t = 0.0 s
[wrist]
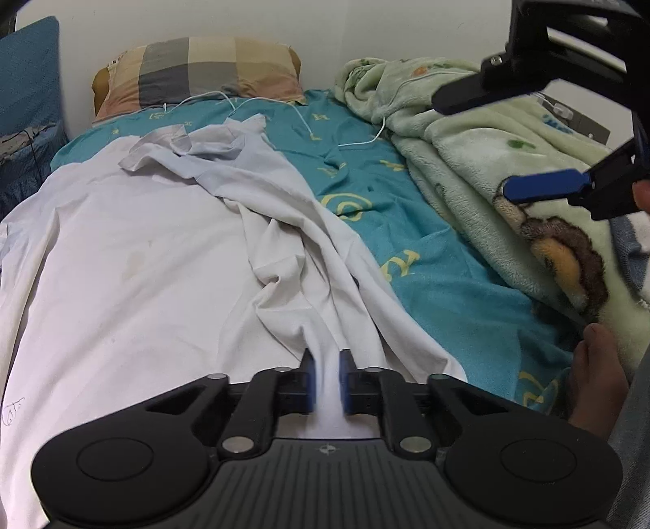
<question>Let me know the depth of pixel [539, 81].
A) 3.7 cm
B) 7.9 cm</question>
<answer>B</answer>
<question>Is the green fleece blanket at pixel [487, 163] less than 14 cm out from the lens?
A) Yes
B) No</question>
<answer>B</answer>
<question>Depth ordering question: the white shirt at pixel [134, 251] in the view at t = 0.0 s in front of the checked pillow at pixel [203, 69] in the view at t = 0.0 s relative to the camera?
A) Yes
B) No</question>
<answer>A</answer>
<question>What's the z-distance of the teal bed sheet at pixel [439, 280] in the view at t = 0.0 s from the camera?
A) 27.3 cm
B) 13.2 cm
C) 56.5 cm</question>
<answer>A</answer>
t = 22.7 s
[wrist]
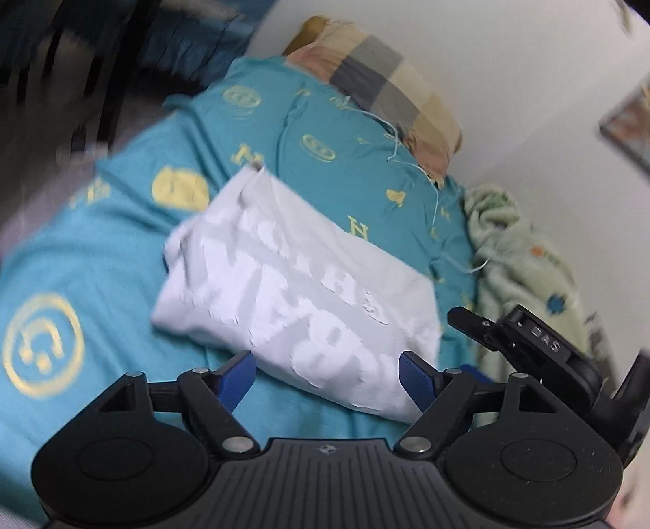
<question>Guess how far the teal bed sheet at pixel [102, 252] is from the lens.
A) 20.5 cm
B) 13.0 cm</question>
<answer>A</answer>
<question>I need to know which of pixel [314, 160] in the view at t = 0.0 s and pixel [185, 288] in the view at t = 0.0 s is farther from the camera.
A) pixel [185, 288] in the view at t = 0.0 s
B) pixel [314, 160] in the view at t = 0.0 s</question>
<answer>B</answer>
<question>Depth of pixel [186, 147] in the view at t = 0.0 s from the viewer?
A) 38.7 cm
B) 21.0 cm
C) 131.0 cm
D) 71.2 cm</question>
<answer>A</answer>
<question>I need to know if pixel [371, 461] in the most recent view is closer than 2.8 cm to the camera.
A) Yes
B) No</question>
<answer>B</answer>
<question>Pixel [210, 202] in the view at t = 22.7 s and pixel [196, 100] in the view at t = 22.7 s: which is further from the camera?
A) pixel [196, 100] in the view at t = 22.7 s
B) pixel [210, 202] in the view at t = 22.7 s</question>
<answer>A</answer>
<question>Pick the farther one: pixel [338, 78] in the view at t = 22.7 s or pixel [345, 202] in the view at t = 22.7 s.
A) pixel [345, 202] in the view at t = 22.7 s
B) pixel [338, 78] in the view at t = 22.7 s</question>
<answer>B</answer>
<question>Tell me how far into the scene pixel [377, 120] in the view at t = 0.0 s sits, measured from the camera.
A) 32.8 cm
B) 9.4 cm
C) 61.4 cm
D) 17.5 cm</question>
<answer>C</answer>
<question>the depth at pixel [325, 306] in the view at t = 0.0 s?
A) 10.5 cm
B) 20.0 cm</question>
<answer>B</answer>
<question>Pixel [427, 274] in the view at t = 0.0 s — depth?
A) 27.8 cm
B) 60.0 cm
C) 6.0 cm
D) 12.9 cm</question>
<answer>A</answer>
